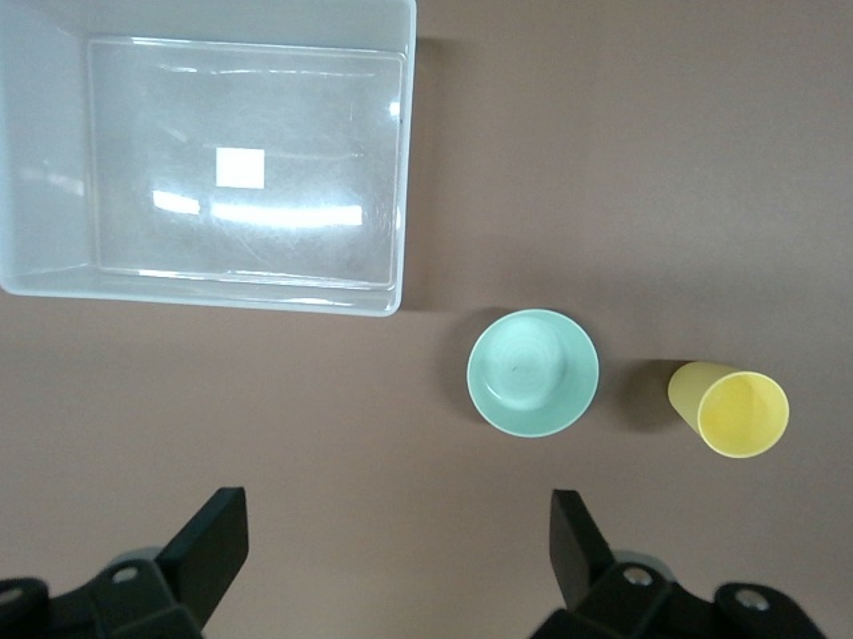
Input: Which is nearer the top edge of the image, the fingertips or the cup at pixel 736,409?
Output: The cup at pixel 736,409.
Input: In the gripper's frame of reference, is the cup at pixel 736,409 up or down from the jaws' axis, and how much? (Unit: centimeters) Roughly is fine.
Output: Down: 4 cm.
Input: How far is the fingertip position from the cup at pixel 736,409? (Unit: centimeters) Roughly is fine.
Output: 43 cm.
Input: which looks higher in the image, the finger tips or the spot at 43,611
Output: The finger tips.
